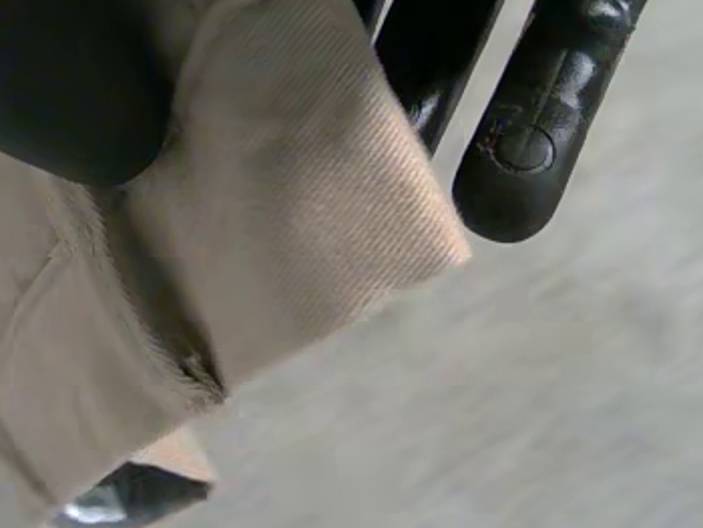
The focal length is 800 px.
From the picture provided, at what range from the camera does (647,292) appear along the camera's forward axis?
0.638 meters

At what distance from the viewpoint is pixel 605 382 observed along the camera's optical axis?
632 millimetres

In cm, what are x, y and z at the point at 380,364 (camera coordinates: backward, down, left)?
(-63.0, 7.8, -2.1)

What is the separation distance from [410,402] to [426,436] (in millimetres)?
28

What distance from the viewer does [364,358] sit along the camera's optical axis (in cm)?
63.0

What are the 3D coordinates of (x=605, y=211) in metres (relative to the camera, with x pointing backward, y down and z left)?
(-0.643, -0.042, -0.197)

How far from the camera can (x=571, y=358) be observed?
0.633 m

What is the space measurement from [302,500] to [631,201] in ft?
1.137

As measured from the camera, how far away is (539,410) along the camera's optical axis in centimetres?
62.9

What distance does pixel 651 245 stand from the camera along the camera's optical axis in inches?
25.23

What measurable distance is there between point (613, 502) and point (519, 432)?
85mm

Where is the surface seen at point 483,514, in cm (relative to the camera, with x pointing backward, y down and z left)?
(-62.2, 18.9, -9.7)

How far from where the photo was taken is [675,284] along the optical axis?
2.096 ft

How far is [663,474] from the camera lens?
2.056 feet

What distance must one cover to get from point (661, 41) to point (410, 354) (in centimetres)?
32.2

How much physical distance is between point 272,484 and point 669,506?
0.297 m

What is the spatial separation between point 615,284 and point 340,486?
0.866 ft

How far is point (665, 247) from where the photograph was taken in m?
0.641
